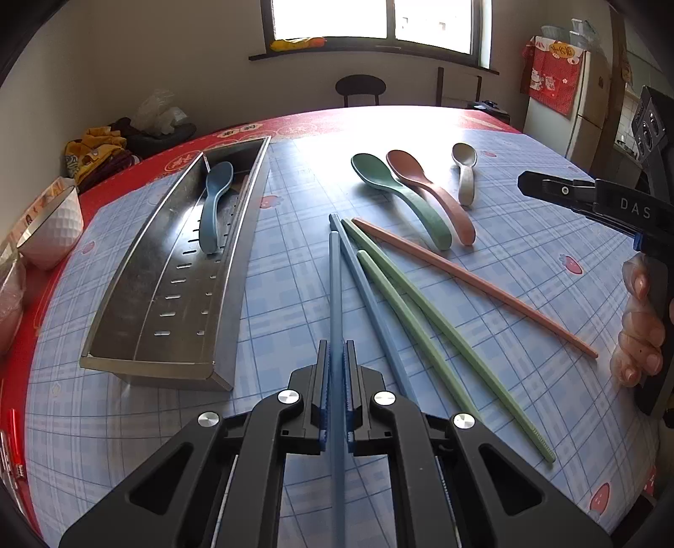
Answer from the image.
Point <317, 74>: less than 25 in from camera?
No
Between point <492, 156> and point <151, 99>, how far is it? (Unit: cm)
Around 114.3 cm, point to point.
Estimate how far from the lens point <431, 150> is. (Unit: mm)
Estimated at 324 mm.
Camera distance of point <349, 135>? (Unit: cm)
I'd say 36.6 cm.
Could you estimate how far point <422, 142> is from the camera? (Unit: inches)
Somewhere near 13.6 in.
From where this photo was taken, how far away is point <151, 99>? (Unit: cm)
Roughly 63.2 cm.
